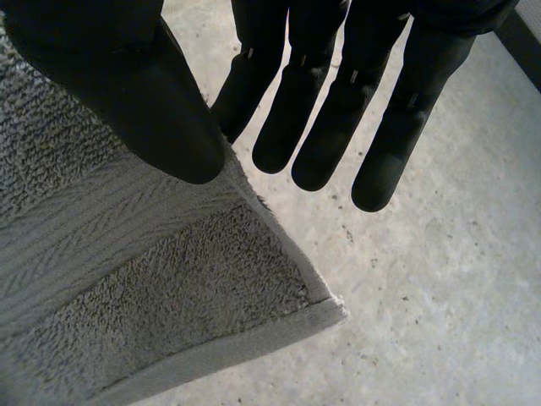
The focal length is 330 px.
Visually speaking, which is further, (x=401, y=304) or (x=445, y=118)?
(x=445, y=118)

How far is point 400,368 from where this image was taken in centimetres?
62.3

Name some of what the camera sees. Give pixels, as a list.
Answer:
- towel (127, 279)

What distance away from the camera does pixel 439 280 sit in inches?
28.54

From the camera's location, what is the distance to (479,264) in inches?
30.92

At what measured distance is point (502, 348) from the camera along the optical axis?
28.86 inches

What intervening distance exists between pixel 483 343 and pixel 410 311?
0.677 ft

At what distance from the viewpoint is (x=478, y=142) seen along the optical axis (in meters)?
0.928

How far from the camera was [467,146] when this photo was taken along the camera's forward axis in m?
0.902

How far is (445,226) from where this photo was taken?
781mm

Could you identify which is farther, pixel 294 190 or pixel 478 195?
pixel 478 195

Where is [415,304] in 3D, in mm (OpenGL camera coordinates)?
(304, -215, -681)

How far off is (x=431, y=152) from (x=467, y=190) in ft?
0.442

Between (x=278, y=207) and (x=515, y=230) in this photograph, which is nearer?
(x=278, y=207)

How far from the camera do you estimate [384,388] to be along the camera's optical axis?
59.9 centimetres

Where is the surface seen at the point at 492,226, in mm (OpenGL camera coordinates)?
(574, -66, -843)

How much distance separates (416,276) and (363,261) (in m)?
0.134

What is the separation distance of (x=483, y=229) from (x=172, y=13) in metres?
0.864
